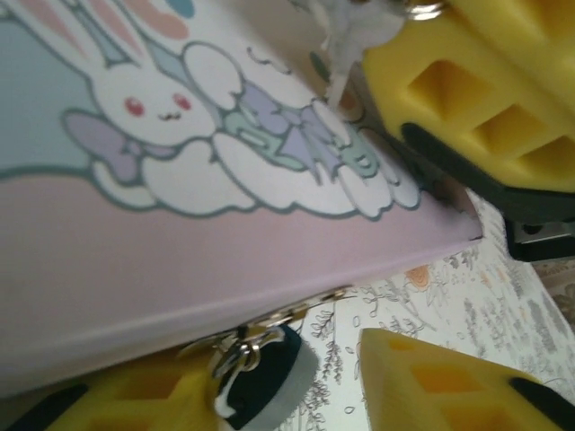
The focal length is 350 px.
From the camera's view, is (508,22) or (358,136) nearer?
(508,22)

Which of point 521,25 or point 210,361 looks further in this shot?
point 210,361

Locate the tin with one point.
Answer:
(181, 270)

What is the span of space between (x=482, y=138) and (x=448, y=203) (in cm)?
4.0

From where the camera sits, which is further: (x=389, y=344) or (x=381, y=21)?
(x=389, y=344)

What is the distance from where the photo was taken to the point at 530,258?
0.106 metres

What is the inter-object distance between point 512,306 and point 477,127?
1.163 feet

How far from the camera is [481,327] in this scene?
0.267 meters

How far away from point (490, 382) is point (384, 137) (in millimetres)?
55

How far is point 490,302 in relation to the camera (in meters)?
0.308

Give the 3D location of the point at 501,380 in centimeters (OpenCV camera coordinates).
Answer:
(3.9, 3.0, 6.4)

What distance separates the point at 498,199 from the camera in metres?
0.072

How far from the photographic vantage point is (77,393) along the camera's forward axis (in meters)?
0.062

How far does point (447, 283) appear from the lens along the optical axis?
261 millimetres

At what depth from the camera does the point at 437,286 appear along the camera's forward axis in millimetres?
248

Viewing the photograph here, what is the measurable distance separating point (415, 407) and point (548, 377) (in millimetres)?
362

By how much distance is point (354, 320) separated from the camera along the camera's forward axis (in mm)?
166

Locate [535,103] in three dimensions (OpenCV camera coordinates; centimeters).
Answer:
(3.6, -1.6, 5.1)
